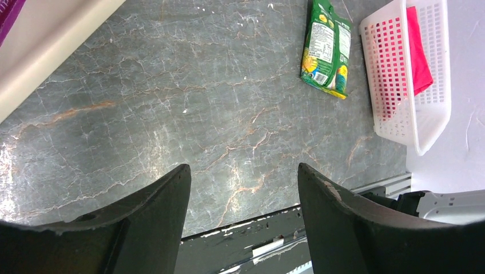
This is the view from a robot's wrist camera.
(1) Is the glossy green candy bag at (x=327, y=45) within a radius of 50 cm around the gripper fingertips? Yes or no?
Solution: Yes.
